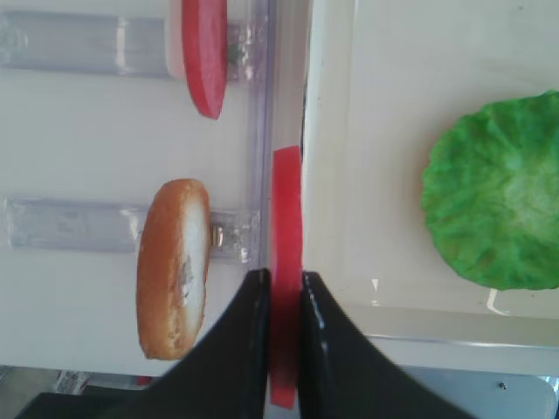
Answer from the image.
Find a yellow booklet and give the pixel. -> No yellow booklet visible.
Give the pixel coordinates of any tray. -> [332, 175]
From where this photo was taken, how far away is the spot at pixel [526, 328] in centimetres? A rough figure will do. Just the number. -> 29
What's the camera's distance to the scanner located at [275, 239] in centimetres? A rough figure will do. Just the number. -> No scanner visible.
